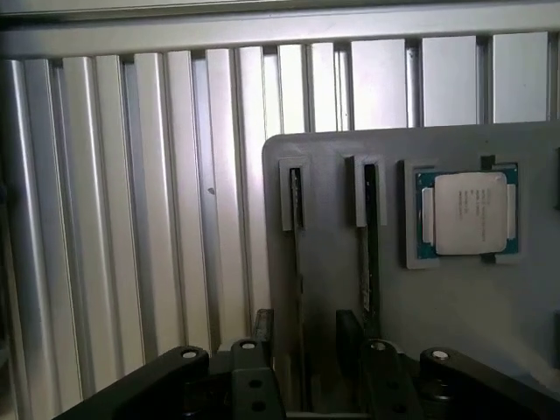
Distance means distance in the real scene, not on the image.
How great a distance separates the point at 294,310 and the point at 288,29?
0.158m

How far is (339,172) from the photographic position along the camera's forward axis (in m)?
0.188

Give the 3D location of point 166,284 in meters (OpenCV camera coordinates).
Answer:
(-0.067, 0.042, 0.204)

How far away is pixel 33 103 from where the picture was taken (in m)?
0.196

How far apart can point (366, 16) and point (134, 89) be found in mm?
138

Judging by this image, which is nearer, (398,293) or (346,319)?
(346,319)

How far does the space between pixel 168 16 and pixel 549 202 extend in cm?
23.7

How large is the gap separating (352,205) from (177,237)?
0.102 meters

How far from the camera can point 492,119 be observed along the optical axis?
19.4 cm

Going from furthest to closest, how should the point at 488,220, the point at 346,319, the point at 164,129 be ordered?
the point at 164,129 → the point at 488,220 → the point at 346,319

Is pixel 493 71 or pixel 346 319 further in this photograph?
pixel 493 71

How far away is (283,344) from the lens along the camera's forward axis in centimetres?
19.8

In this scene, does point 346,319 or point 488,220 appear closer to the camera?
point 346,319

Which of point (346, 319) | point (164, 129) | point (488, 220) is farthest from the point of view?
point (164, 129)

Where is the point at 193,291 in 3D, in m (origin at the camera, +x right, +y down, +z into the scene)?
(-0.051, 0.046, 0.204)

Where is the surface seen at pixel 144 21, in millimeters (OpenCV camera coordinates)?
(-76, -109, 192)

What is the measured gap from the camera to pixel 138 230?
20.3cm

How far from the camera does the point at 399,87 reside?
0.634 feet

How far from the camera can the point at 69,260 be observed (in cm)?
20.3

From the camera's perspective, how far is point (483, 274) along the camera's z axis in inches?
7.57

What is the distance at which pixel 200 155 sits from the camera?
200mm

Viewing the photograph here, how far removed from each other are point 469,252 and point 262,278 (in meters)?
0.113

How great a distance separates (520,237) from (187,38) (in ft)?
0.692
